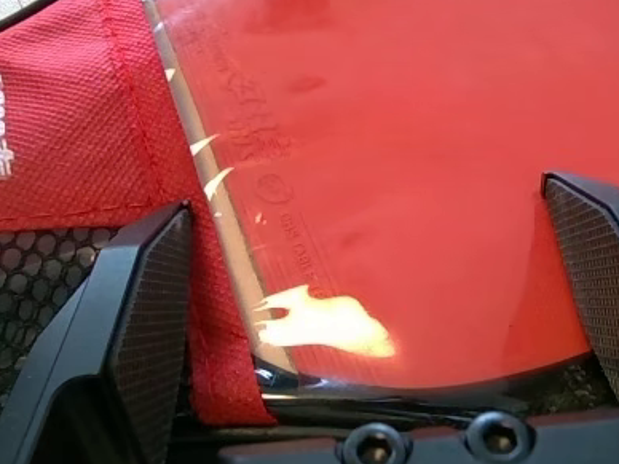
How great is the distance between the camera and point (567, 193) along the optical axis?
0.122 metres

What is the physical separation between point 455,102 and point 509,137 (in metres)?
0.016

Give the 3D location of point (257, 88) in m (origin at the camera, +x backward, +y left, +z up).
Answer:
(-0.149, 0.012, 0.034)

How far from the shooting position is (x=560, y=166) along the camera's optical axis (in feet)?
0.451

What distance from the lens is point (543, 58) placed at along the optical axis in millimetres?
148

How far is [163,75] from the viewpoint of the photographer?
134mm

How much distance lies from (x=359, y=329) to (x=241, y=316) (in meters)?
0.024

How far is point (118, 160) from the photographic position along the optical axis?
0.125 meters

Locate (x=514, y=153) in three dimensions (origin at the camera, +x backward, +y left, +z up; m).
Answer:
(-0.141, -0.048, 0.018)

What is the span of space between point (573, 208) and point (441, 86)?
47mm

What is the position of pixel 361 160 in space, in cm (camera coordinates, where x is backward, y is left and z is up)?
(-14.3, -1.2, 1.7)

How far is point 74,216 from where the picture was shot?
0.400 feet

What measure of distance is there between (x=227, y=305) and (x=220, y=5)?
7.9cm

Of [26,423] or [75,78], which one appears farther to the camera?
[75,78]

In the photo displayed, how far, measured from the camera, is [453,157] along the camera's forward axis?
0.465 feet

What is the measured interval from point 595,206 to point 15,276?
0.109m

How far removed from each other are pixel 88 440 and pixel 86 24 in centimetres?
9.4

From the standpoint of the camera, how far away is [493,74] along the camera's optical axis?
0.148 metres

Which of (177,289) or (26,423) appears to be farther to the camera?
(177,289)

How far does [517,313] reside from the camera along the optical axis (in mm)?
126

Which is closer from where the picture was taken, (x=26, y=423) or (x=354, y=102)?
(x=26, y=423)
